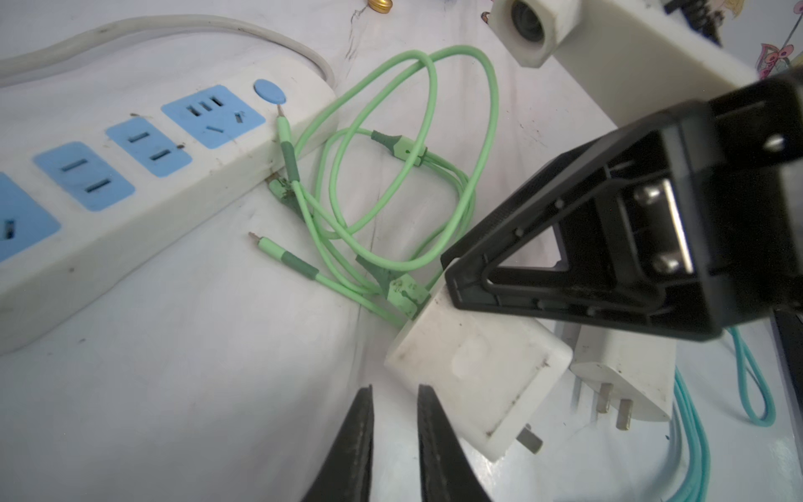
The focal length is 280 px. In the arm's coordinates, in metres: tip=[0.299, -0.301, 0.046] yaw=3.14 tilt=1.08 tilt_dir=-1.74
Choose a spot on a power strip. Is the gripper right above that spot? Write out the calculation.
Power strip: pixel (107, 190)
Spot straight below the gripper: (373, 413)
Error right in the picture: about -0.115 m
Error up in the picture: about 0.066 m
Picture right, in the arm's axes = (cos(yaw), sin(yaw)) = (cos(3.14), sin(3.14)) = (-1.000, 0.002)
Picture up, in the arm's axes = (-sin(yaw), cos(yaw)) = (-0.002, -1.000)
Move = error right * picture right + error up * picture up = -0.115 * (-1.000, 0.002) + 0.066 * (-0.002, -1.000) = (0.115, -0.066) m
Goal = tip + move = (0.299, -0.301) + (0.115, -0.066) = (0.414, -0.367) m
Length of the move = sqrt(0.115^2 + (-0.066)^2) = 0.133 m
Lined up (within 0.02 m)? 0.133 >= 0.02, so no
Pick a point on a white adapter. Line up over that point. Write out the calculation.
White adapter: pixel (492, 361)
Spot straight below the gripper: (373, 413)
Error right in the picture: about 0.034 m
Error up in the picture: about 0.013 m
Picture right, in the arm's axes = (cos(yaw), sin(yaw)) = (cos(3.14), sin(3.14)) = (-1.000, 0.002)
Picture up, in the arm's axes = (-sin(yaw), cos(yaw)) = (-0.002, -1.000)
Move = error right * picture right + error up * picture up = 0.034 * (-1.000, 0.002) + 0.013 * (-0.002, -1.000) = (-0.034, -0.013) m
Goal = tip + move = (0.299, -0.301) + (-0.034, -0.013) = (0.265, -0.314) m
Length of the move = sqrt((-0.034)^2 + (-0.013)^2) = 0.036 m
Lined up already (within 0.02 m)? 0.036 >= 0.02, so no
